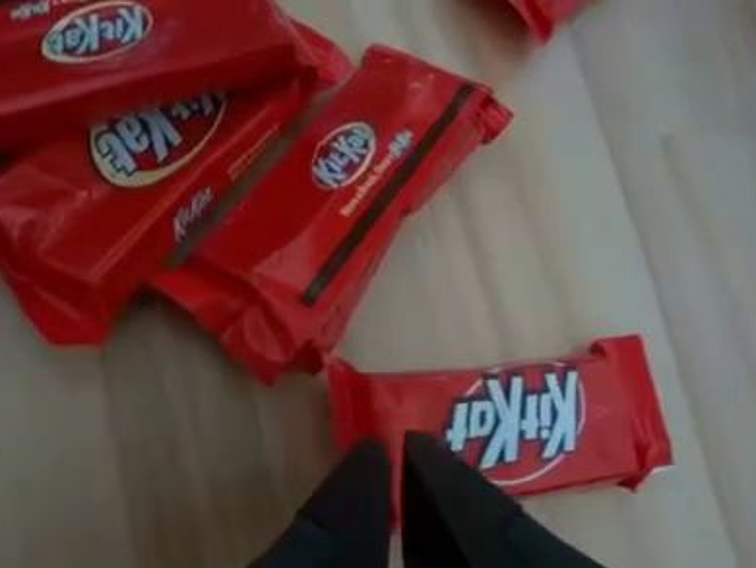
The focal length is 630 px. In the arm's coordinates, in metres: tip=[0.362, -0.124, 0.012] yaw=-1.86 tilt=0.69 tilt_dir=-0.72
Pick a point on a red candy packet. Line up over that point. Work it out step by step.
Red candy packet: pixel (270, 284)
Where the gripper would land: (333, 468)
Offset right in the image ≈ -0.019 m
Offset up in the image ≈ 0.032 m
Image right, in the arm's axes = (cos(yaw), sin(yaw)) = (cos(-1.86), sin(-1.86)) = (-0.285, -0.958)
Image up, in the arm's axes = (-sin(yaw), cos(yaw)) = (0.958, -0.285)
Move = offset right × image right + offset up × image up = -0.019 × (-0.285, -0.958) + 0.032 × (0.958, -0.285) = (0.036, 0.009) m
Target = tip + move = (0.362, -0.124) + (0.036, 0.009) = (0.398, -0.115) m
Length of the move = √(0.036² + 0.009²) = 0.037 m
Lined up already (within 0.02 m)? 0.037 ≥ 0.02, so no
